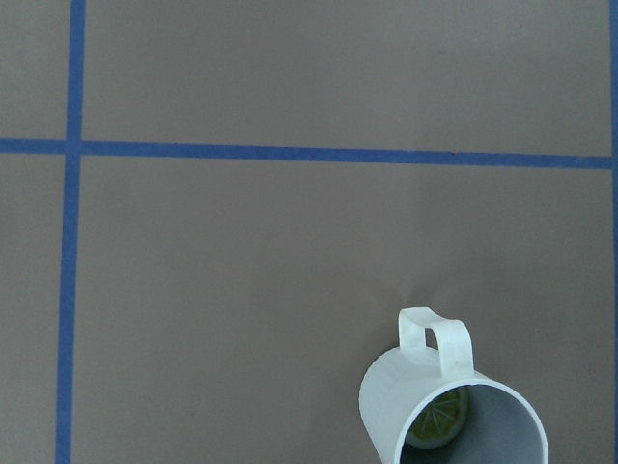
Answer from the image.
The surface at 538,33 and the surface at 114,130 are 319 mm apart.
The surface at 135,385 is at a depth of 301 mm.
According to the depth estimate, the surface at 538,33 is 340 mm from the camera.
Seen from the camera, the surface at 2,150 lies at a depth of 296 mm.
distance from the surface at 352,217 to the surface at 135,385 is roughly 187 mm
